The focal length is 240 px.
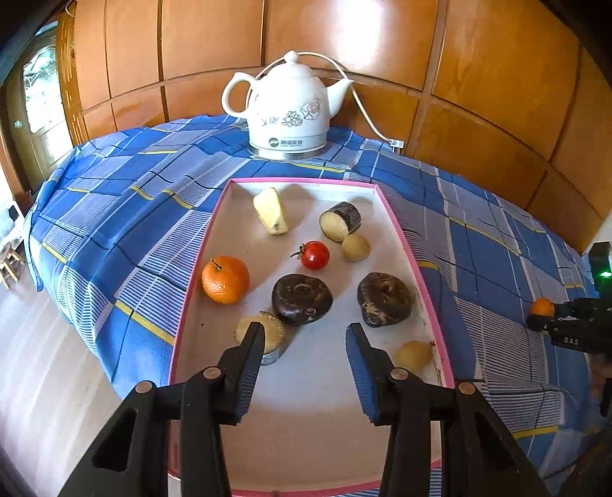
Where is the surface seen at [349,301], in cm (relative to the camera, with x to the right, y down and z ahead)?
(3.9, 3.0, 19.8)

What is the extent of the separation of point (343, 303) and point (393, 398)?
13.0 centimetres

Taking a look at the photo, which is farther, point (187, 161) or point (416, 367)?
point (187, 161)

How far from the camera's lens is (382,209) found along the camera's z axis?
0.259 meters

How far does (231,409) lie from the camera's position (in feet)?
0.206

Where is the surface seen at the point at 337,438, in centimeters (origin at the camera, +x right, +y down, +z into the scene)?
(2.3, 11.5, 12.6)

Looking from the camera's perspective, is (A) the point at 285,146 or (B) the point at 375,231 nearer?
(B) the point at 375,231

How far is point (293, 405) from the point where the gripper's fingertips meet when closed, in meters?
0.061

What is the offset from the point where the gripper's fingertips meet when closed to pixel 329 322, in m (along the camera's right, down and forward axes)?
(0.021, 0.010, 0.053)

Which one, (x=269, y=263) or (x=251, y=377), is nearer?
(x=251, y=377)

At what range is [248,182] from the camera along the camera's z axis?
0.270 meters

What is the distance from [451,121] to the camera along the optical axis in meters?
0.374

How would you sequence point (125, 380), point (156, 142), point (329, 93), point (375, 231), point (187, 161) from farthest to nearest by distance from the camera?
point (156, 142) → point (187, 161) → point (329, 93) → point (375, 231) → point (125, 380)

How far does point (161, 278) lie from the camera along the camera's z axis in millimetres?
197

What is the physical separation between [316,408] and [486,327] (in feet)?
0.650

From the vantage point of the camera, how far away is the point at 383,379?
0.242 feet

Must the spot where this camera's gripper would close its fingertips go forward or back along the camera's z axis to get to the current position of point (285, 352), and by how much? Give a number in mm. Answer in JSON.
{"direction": "forward", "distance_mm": 35}

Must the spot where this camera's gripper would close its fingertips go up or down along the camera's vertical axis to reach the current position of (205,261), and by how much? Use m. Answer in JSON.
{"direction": "up", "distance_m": 0.040}

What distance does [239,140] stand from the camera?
0.420 m

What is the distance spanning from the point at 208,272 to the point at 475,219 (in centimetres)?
41.5

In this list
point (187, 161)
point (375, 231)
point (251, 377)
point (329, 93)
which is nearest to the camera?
point (251, 377)

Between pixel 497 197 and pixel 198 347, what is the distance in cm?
64.1

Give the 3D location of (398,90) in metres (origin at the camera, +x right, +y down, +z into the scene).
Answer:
(0.207, -0.385, 0.375)

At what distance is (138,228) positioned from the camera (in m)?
0.223

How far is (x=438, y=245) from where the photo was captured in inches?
10.54

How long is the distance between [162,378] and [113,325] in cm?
8.3

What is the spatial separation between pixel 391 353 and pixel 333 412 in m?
0.065
